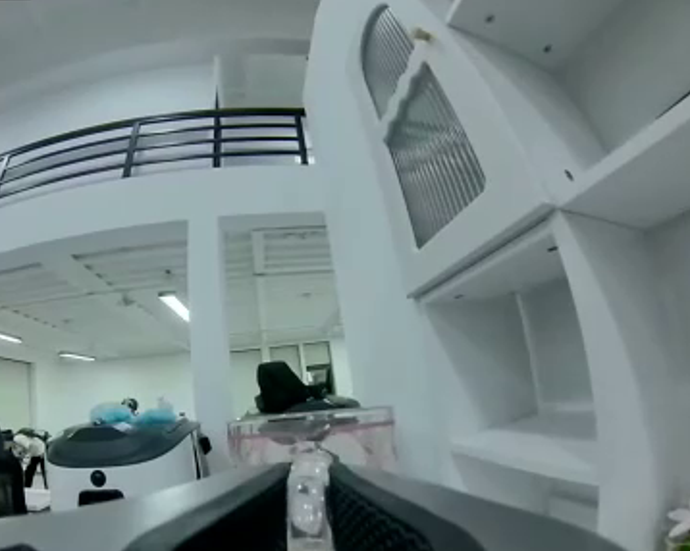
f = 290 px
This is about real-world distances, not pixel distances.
distance between the point at (101, 376) and the point at (411, 284)	5929 mm.
distant one of the point at (450, 166), the point at (411, 284)	The point at (411, 284).
the point at (81, 212) camera depth	1721 mm.
the point at (455, 209) distance to camera	386 mm.
3D dist the point at (455, 209) to the point at (130, 99)	3940 mm.
